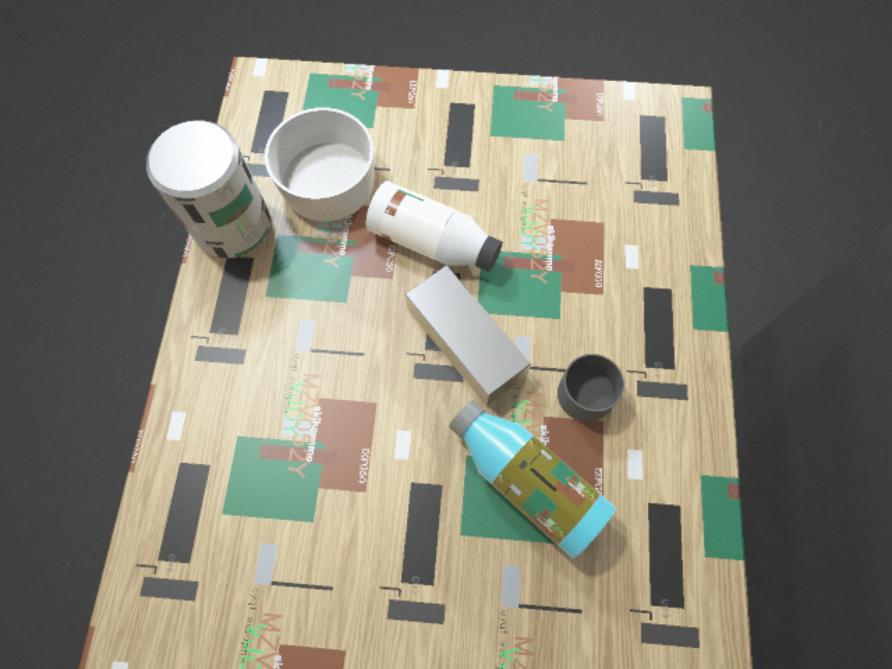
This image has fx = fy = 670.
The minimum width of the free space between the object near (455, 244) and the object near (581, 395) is 0.110 meters.
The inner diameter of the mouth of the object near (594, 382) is 0.046 meters.
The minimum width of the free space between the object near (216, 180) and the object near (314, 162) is 0.014 meters.
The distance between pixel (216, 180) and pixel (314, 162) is 0.149 meters.
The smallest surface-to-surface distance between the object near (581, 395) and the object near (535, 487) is 0.040 meters.
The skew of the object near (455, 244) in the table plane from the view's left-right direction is 26 degrees.
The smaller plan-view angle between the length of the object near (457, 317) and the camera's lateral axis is 53 degrees.
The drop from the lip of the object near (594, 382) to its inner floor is 0.032 meters.
